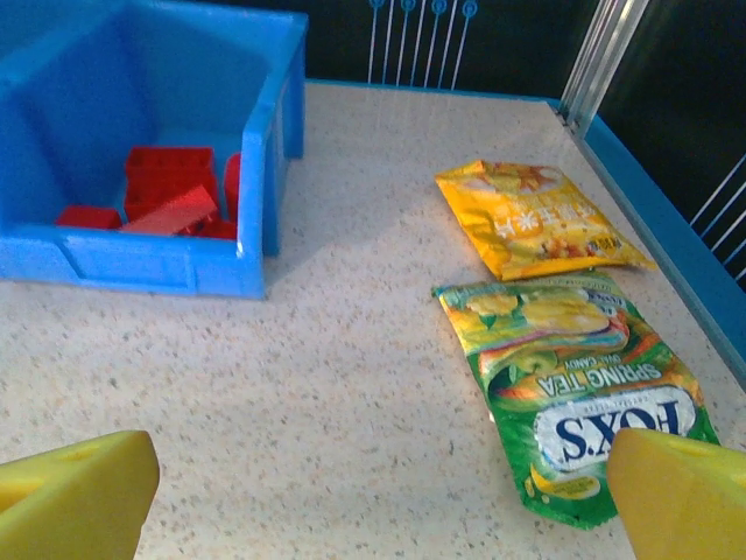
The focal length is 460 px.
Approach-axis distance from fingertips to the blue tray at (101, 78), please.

Approximately 29.2 centimetres

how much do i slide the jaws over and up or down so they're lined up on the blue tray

20.1 centimetres left, 6.1 centimetres up

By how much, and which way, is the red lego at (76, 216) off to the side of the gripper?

19.4 centimetres left

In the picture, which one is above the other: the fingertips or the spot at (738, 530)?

The fingertips

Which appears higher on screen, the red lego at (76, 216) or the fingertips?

The red lego at (76, 216)

